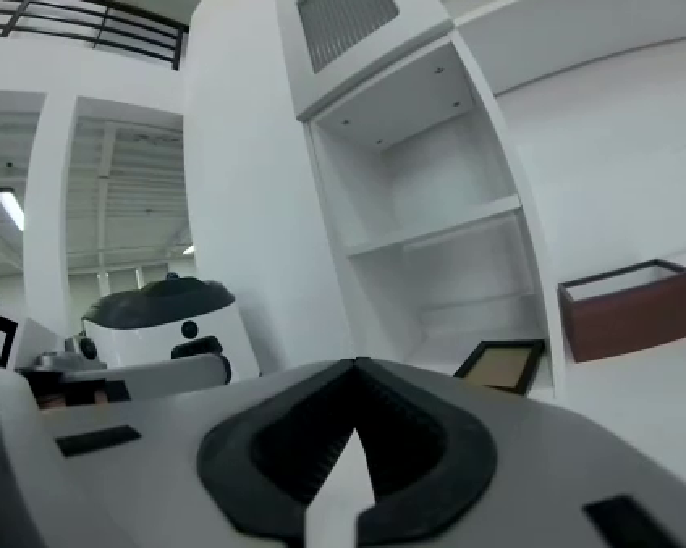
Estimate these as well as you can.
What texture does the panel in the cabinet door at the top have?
Ribbed, with parallel lines

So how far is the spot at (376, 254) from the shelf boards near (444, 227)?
183 millimetres

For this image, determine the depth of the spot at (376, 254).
463 millimetres

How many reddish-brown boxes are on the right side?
One

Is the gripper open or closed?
Open

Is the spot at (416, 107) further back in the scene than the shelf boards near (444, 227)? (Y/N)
Y

